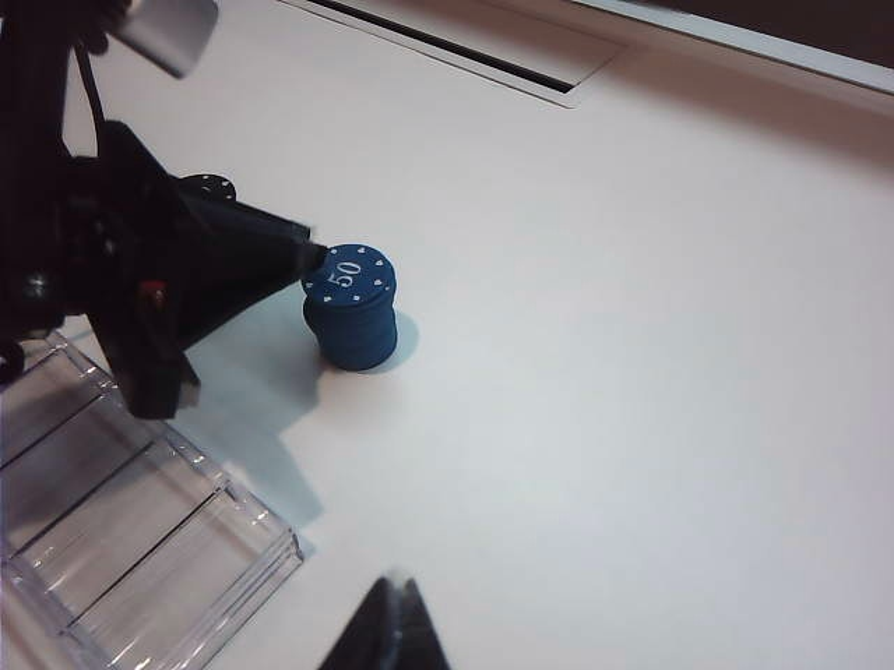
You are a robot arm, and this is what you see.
Question: Width across the chip, please. I need it in m.
Answer: 0.040 metres.

Question: Quick one: depth of the chip (m)?
Answer: 0.279 metres.

Question: How long is the chip physically (m)?
Answer: 0.060 metres.

